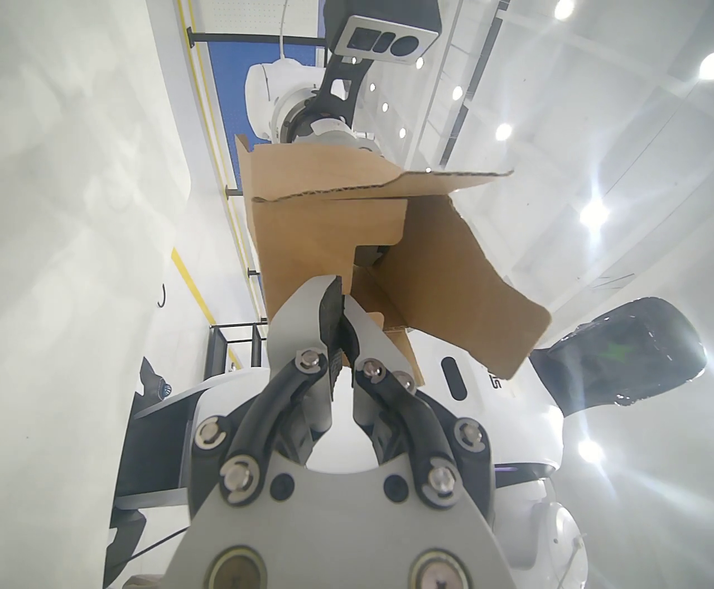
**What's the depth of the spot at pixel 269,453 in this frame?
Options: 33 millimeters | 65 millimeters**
65 millimeters

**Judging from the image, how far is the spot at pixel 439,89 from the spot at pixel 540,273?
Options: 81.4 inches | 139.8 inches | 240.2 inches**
139.8 inches

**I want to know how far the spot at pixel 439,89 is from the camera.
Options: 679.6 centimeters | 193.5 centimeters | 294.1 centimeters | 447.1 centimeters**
447.1 centimeters

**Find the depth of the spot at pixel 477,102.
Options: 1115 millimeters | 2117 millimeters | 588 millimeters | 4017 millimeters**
4017 millimeters

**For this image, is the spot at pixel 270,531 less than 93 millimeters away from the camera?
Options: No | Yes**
Yes

